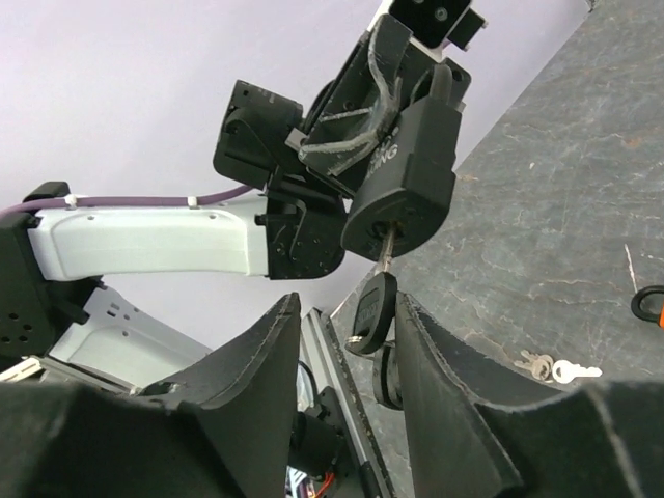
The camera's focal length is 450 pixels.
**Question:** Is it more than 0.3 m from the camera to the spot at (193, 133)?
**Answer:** yes

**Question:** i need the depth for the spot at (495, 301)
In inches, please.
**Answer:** approx. 19.5 in

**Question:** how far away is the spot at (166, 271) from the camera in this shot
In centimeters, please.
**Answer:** approx. 37.3 cm

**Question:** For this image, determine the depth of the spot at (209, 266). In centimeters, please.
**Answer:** approx. 37.1 cm

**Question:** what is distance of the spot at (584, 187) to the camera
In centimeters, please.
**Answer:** approx. 48.2 cm

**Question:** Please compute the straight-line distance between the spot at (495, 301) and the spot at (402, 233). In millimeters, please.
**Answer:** approx. 368 mm

